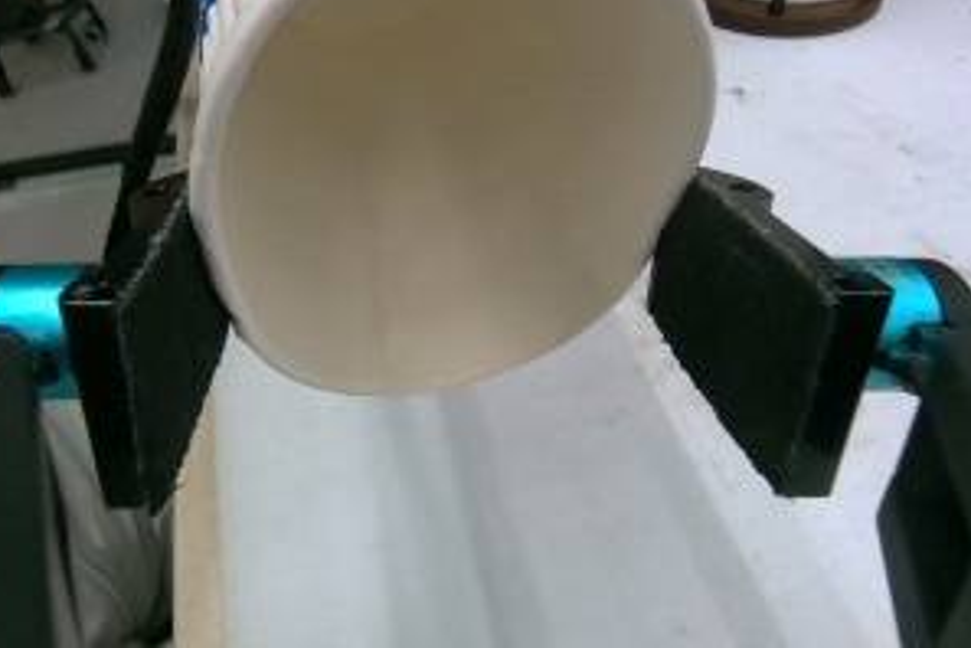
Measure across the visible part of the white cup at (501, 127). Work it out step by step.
Physical size: about 6.3 cm
Opposite edges: (197, 127), (707, 127)
Apparent size = 707 - 197 = 510 px
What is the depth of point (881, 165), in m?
0.290
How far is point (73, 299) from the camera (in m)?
0.071
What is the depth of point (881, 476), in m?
0.193
